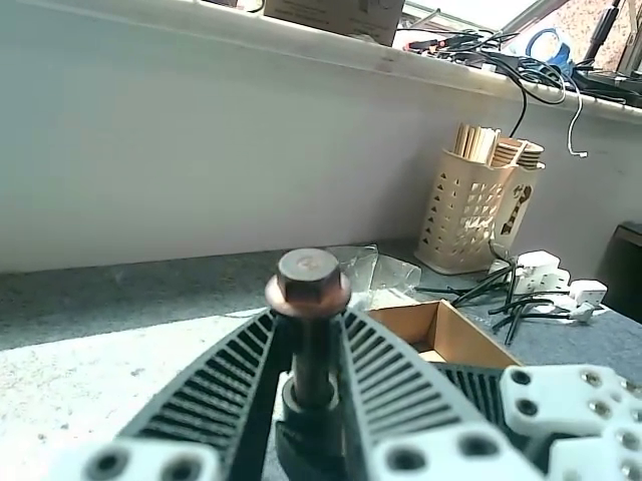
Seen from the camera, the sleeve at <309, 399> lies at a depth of thirteen centimetres.
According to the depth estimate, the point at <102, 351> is thirty-six centimetres from the camera.
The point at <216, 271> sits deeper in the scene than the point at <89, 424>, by twenty-two centimetres.
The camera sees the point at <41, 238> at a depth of forty-four centimetres.
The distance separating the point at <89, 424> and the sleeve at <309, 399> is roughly twenty-three centimetres.
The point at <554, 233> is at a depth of ninety-three centimetres.
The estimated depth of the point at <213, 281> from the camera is forty-nine centimetres.
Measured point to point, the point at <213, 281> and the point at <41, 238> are seventeen centimetres apart.
